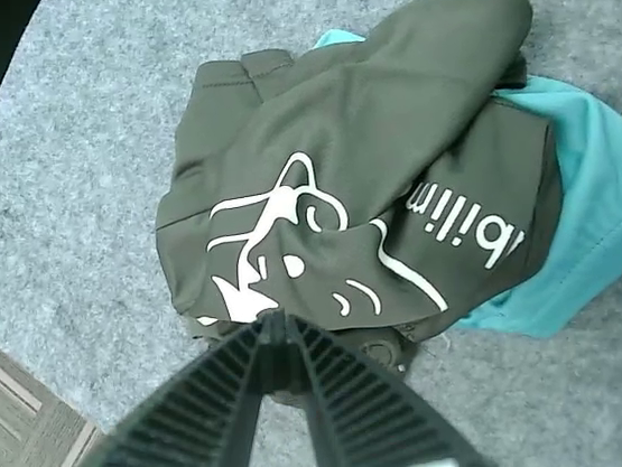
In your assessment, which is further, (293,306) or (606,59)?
(606,59)

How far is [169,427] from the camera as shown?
8.9cm

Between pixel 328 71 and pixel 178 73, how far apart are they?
13.7 centimetres

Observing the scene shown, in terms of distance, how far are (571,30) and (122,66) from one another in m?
0.264

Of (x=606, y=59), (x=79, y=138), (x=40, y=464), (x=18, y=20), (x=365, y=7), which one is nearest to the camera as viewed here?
(x=606, y=59)

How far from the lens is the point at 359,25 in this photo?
28.9cm

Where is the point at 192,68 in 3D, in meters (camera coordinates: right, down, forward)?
(-0.074, -0.102, 0.317)

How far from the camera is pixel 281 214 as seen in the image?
203mm

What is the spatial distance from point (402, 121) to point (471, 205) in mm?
43

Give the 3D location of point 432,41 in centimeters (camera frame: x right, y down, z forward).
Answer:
(4.9, -7.7, 20.6)

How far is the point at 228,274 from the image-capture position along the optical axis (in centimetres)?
21.8

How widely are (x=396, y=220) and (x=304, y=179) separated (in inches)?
1.62

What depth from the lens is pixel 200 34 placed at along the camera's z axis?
0.316m

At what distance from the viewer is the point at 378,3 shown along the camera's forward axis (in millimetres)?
287

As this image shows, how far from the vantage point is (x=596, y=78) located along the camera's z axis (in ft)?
0.834

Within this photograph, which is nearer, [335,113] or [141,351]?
[335,113]

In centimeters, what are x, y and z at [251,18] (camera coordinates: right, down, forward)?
(-3.6, -12.9, 30.7)

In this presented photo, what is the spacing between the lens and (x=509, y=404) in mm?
257

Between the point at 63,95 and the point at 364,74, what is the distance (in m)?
0.230

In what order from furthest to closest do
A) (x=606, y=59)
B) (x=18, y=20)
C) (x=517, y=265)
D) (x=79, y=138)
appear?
(x=18, y=20) > (x=79, y=138) > (x=606, y=59) > (x=517, y=265)

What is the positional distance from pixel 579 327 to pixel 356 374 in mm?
192

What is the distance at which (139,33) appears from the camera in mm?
328

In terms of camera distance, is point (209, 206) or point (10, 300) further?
point (10, 300)
